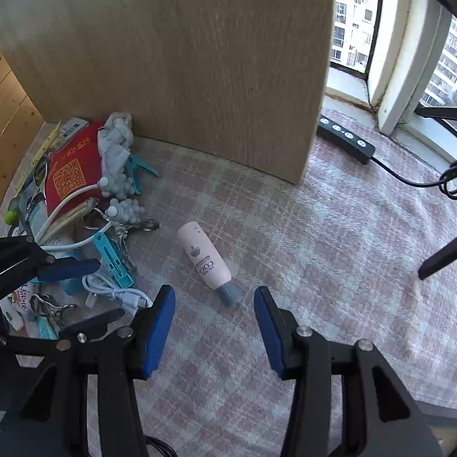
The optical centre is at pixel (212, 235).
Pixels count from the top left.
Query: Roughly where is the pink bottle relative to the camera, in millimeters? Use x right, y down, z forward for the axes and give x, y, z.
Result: (-10, 11, 157)
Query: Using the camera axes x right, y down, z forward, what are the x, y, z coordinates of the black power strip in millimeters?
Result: (106, -91, 157)
